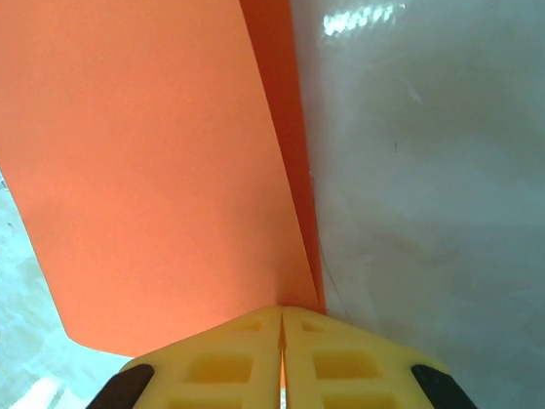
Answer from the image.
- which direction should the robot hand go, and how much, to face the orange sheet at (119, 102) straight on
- 34 millimetres to the left; 53 millimetres up
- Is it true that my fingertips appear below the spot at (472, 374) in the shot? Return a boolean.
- false
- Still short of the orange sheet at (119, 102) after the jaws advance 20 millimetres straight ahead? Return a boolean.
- false
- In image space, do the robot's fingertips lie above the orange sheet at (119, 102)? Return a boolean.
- false
